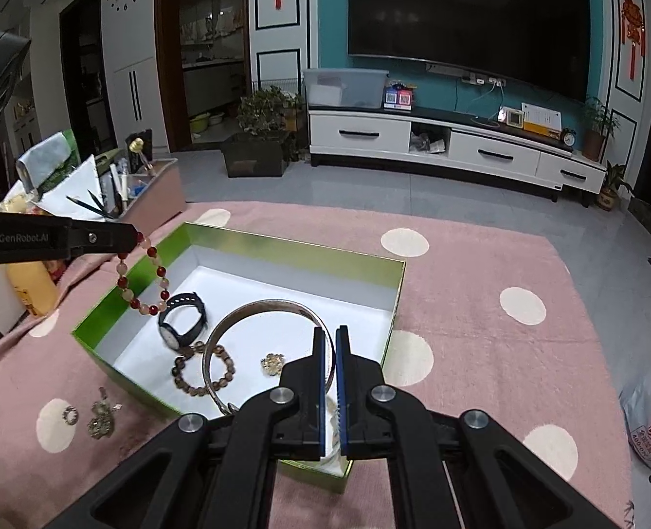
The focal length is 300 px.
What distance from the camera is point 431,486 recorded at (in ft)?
0.152

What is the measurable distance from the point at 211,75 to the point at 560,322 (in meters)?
3.623

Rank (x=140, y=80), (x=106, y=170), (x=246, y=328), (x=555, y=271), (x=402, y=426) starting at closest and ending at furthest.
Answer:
(x=402, y=426) < (x=246, y=328) < (x=555, y=271) < (x=106, y=170) < (x=140, y=80)

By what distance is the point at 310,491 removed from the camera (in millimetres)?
182

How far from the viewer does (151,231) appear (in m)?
0.467

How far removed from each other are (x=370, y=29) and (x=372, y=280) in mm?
1846

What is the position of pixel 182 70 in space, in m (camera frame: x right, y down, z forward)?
(-1.325, -1.763, 2.084)

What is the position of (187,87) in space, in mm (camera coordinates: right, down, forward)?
(-1406, -1775, 2404)

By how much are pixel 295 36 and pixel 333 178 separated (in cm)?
104.7

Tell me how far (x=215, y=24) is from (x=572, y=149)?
4212 mm

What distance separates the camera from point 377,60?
5.196 ft

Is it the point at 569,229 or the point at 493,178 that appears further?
the point at 493,178

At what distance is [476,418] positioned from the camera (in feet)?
0.215

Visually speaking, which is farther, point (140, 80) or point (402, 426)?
point (140, 80)

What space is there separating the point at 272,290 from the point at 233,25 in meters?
4.143

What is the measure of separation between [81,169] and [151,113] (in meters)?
2.362

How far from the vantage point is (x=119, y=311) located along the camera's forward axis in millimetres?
267

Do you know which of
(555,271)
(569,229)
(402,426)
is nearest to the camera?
(402,426)

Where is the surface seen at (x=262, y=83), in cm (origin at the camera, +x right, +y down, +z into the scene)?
(-45.0, -127.6, 181.0)

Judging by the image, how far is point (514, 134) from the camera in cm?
138.1

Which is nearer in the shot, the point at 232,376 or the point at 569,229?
the point at 232,376

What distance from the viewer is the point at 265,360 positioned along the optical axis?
264mm

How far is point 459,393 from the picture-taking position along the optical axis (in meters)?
0.242
